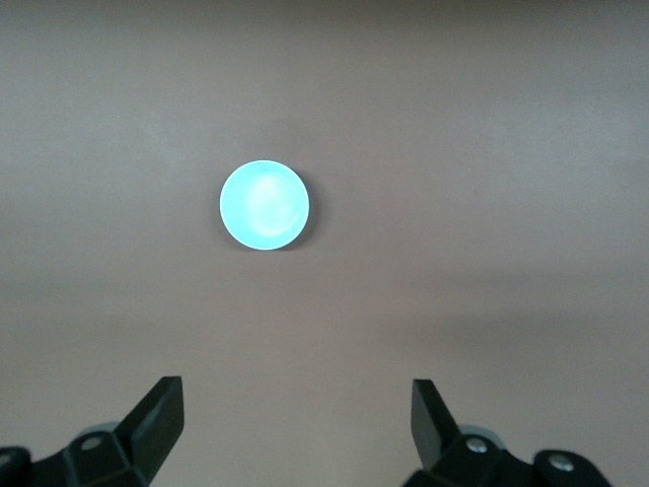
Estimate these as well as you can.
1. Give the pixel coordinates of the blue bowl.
(265, 206)
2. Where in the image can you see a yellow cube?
Not in frame
